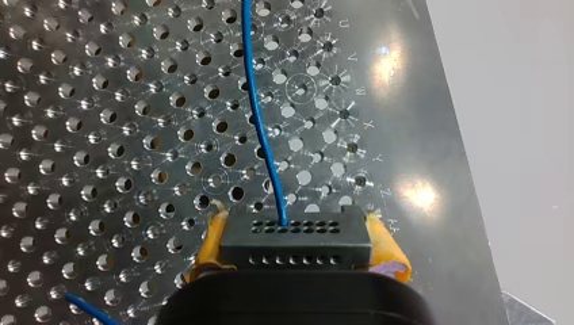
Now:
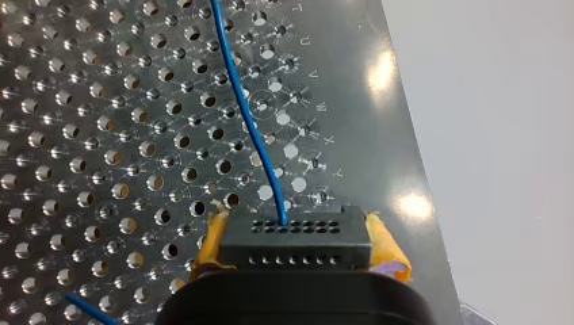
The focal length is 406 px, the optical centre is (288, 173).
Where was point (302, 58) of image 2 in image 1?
[341, 41]
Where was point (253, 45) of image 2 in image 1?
[291, 28]
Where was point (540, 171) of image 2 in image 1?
out of view
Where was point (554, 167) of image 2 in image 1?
out of view
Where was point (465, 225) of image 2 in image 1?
[505, 210]
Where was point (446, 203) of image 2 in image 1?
[486, 188]
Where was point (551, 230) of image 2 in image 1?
out of view
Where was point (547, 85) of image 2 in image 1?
out of view
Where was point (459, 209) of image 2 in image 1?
[500, 193]
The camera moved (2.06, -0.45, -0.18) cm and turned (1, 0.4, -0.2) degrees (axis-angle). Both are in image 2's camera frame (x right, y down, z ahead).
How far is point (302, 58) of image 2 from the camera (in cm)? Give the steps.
Match in image 1: (341, 41)
Lens distortion: small
With the camera's turn undone = (341, 41) rotated by (-1, -0.4, 0.2) degrees = (338, 49)
Disparity in x = 338 - 302 = 36 px
Pixels from centre = 338 - 288 = 50 px
Depth = (focal length * move right - pixels from centre * move ahead) / disparity = (406 * 2.06 - 50 * (-0.18)) / 36 = (836.36 - (-9)) / 36 = 845.36 / 36 = 23.5 cm
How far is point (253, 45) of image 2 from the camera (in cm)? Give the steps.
Match in image 1: (291, 28)
Lens distortion: small
With the camera's turn undone = (291, 28) rotated by (-1, -0.4, 0.2) degrees = (289, 36)
Disparity in x = 289 - 253 = 36 px
Pixels from centre = 289 - 288 = 1 px
Depth = (focal length * move right - pixels from centre * move ahead) / disparity = (406 * 2.06 - 1 * (-0.18)) / 36 = (836.36 - (-0.18)) / 36 = 836.54 / 36 = 23.2 cm
